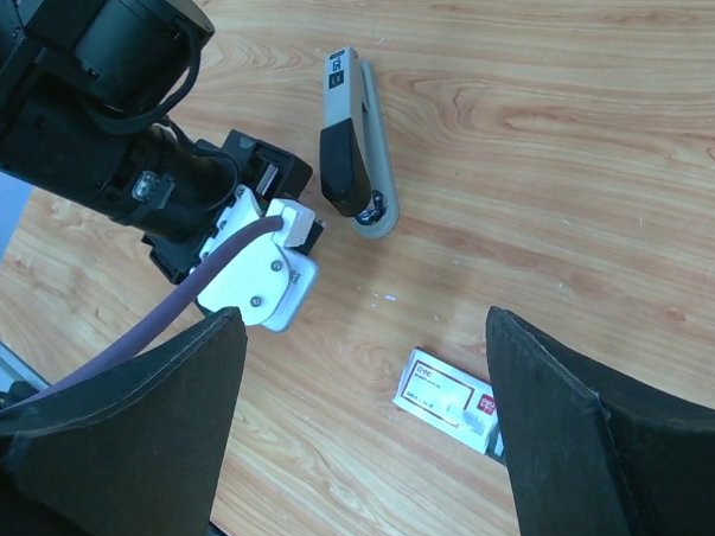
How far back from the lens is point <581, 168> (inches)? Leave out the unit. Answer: 12.6
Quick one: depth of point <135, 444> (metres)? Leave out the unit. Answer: 0.082
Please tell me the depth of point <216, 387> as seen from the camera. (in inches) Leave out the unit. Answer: 4.8
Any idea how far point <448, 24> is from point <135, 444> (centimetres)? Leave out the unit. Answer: 39.7
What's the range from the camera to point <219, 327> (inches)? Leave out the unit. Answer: 5.0
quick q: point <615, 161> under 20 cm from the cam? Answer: Nope
